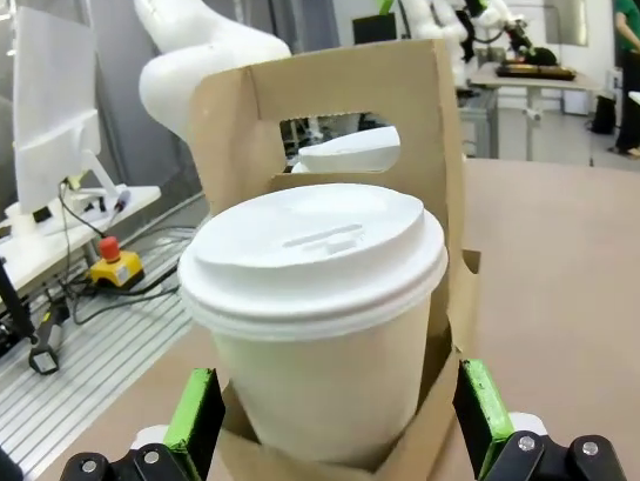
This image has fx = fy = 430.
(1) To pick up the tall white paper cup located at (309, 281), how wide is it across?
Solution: 8.0 cm.
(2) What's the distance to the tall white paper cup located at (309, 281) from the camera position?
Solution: 10.8 cm.
